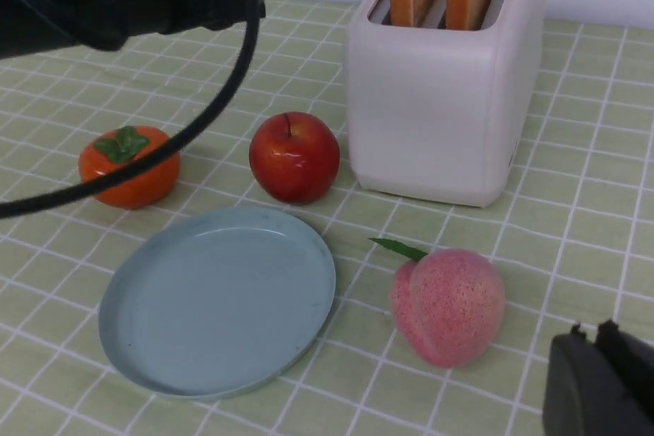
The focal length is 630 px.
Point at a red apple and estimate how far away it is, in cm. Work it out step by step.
Pixel: (295, 147)
Endpoints: (253, 136), (335, 178)
Size in the image = √((335 − 253)² + (178 − 136)²) = 92 px
Real size ≈ 8.0 cm
Distance = focal length × real size ÷ size in the image = 630 × 8.0 ÷ 92 = 54.8 cm
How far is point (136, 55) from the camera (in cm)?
82.3
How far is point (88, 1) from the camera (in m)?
0.296
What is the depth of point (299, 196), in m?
0.557
